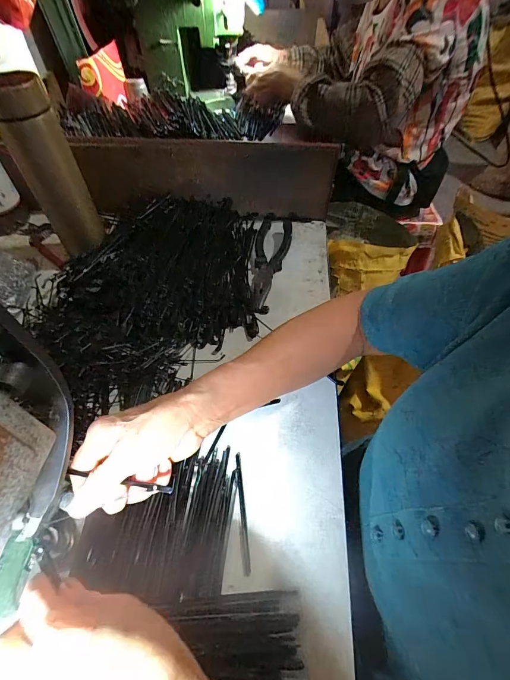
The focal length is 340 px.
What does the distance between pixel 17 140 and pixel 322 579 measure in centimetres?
53.4

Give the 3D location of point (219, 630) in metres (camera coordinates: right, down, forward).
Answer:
(-0.026, 0.215, 0.251)

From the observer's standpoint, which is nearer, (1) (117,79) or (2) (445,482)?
(2) (445,482)

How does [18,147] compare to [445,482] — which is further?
[18,147]

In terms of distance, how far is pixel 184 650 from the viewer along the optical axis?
0.607ft

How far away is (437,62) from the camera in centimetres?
65.4

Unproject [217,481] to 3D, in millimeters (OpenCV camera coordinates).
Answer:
(-35, 134, 321)

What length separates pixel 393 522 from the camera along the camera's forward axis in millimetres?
249

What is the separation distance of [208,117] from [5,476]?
2.592 ft

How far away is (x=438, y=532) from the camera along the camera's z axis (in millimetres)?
216

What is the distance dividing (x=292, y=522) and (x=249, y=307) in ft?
0.833

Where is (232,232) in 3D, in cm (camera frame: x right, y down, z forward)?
(-3.6, -17.1, 53.7)

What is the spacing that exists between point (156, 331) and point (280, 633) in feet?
1.035

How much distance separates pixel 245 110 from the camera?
831 mm

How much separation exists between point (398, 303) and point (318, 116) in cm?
59.6

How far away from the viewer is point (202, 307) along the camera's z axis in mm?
430

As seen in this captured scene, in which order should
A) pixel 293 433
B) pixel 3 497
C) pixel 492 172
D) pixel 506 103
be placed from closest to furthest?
1. pixel 3 497
2. pixel 293 433
3. pixel 492 172
4. pixel 506 103

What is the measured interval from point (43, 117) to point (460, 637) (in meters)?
0.568

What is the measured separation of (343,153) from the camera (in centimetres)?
83.5

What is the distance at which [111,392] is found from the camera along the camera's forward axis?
1.242 ft

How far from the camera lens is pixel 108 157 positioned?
0.520m

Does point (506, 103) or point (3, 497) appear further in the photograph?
point (506, 103)

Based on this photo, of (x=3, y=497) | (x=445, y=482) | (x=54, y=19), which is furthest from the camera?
(x=54, y=19)
